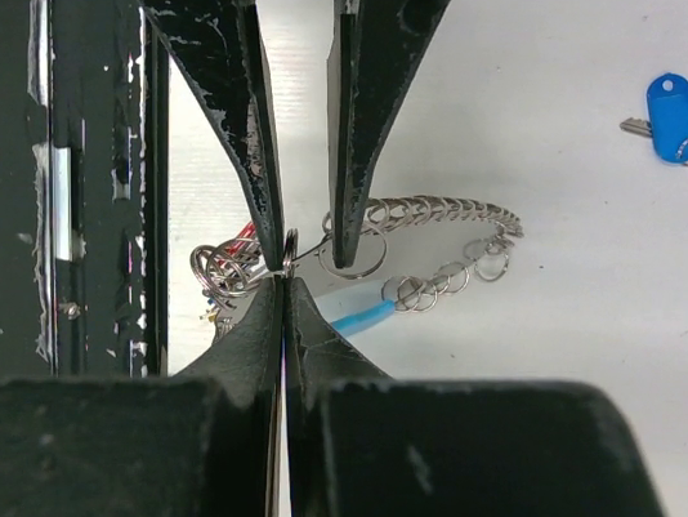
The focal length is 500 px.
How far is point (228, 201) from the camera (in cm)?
30.2
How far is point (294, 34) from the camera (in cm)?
29.2
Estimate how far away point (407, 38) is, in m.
0.093
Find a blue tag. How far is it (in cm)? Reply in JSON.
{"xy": [670, 102], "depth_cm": 26.9}
